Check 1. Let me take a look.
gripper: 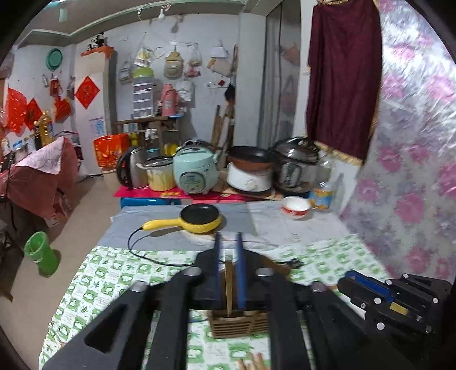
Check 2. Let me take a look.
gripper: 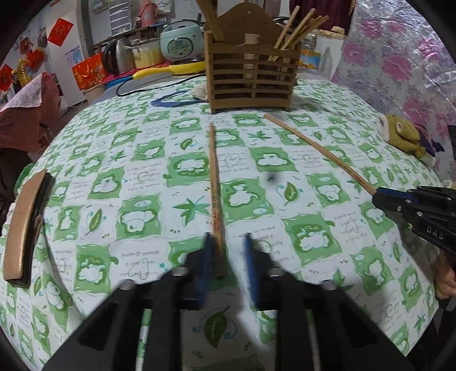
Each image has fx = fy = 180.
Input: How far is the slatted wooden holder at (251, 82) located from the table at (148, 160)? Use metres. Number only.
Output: 0.189
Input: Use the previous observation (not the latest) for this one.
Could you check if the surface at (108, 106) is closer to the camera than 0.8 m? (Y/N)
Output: N
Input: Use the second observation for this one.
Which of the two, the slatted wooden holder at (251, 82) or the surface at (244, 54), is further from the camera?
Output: slatted wooden holder at (251, 82)
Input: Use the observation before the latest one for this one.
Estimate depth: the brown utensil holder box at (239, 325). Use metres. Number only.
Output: 0.230
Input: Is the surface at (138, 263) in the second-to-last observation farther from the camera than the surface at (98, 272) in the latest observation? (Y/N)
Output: Y
